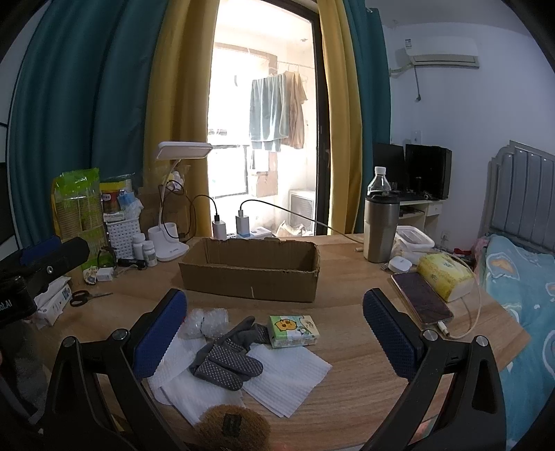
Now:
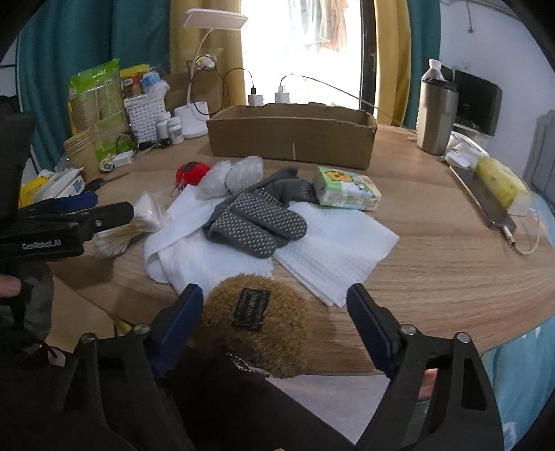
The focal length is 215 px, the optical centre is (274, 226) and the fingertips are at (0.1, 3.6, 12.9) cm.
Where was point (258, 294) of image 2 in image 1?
[234, 417]
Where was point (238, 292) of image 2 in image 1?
[223, 416]
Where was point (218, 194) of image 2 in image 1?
[196, 336]
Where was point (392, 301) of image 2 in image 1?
[325, 410]
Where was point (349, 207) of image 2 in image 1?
[294, 346]
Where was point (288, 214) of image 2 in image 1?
[249, 360]
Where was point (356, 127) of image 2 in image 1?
[301, 275]
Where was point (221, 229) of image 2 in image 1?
[205, 373]
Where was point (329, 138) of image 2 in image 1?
[279, 284]
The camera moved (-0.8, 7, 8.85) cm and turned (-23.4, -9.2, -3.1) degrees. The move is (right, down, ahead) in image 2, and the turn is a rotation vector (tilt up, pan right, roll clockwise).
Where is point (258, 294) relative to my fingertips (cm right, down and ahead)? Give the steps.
Same point in image 1: (234, 417)
Lens distortion: too large to triangulate
Depth: about 11.6 cm
Right of the camera = (x - centre x) * depth / focal length = (258 - 274) * 11.6 / 215 = -0.9 cm
Down from the camera = (y - centre y) * depth / focal length = (294 - 226) * 11.6 / 215 = 3.7 cm
From the fingertips = (right, down, depth) - fingertips = (-0.9, 3.7, 11.6) - (0.1, 3.6, 12.9) = (-1.0, 0.1, -1.3) cm
Is that point where the fingertips would close? yes
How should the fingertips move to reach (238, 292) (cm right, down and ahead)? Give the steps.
Same point in image 1: (223, 416)
Lens distortion: too large to triangulate
Depth: about 11.7 cm
Right of the camera = (x - centre x) * depth / focal length = (238 - 274) * 11.7 / 215 = -2.0 cm
Down from the camera = (y - centre y) * depth / focal length = (292 - 226) * 11.7 / 215 = 3.6 cm
From the fingertips = (right, down, depth) - fingertips = (-2.0, 3.6, 11.7) - (0.1, 3.6, 12.9) = (-2.1, 0.0, -1.2) cm
Is that point where the fingertips would close? maybe
